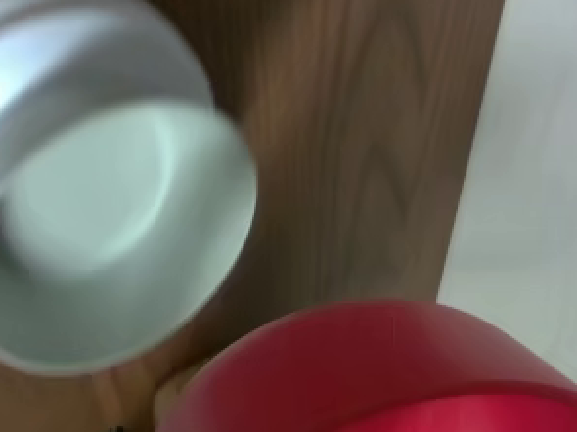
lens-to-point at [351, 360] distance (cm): 8.0
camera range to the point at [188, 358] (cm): 45.3
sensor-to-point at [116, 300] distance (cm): 27.4
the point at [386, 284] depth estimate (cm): 58.9
